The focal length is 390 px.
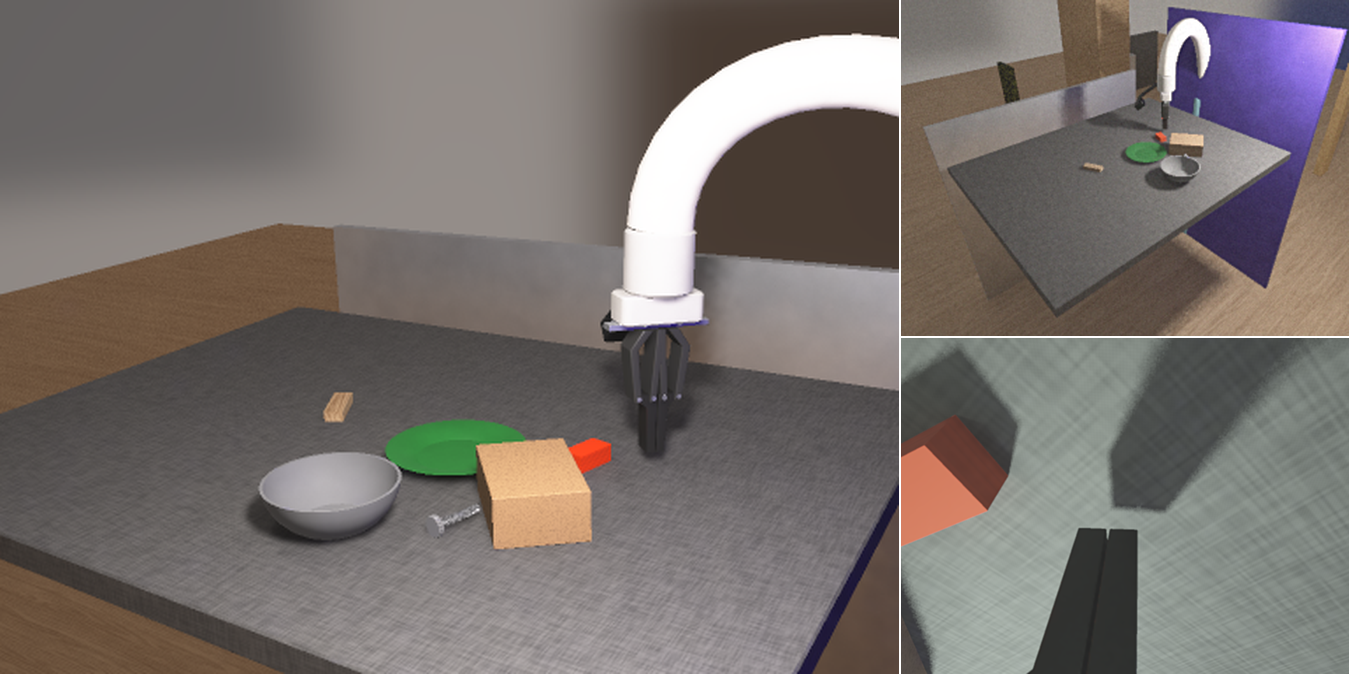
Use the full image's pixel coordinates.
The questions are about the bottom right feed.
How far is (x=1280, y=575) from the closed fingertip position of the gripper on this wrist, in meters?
0.068

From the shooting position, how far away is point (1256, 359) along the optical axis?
97 millimetres

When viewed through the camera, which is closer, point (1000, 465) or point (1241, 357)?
point (1241, 357)

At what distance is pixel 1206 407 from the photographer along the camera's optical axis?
0.107 meters

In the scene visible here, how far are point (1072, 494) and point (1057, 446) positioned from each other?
19mm

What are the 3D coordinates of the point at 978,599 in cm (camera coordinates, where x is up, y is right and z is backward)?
(-4.1, -6.4, -17.6)

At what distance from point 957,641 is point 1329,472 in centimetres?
18.6

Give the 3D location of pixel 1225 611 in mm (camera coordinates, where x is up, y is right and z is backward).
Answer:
(-45, 43, -163)

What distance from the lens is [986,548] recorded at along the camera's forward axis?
0.154 metres

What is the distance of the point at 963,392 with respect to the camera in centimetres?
11.3

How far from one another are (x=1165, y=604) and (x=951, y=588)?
0.092m

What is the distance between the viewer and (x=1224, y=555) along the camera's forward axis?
142 mm

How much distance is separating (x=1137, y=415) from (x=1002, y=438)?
0.042 m

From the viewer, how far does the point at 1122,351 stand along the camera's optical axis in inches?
3.94

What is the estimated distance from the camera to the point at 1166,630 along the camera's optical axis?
17.6 centimetres

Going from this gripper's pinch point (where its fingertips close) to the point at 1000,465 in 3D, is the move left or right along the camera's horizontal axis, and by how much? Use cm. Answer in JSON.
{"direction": "left", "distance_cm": 3.5}

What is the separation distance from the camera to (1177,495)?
127mm

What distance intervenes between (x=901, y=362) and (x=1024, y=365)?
0.111 ft

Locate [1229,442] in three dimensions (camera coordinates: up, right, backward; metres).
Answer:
(0.019, 0.031, -0.112)

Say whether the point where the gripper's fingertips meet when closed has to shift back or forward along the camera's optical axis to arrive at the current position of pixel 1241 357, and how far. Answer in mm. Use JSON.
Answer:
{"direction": "back", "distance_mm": 28}

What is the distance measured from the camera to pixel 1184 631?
0.574 ft

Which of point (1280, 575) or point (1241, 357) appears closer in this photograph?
point (1241, 357)
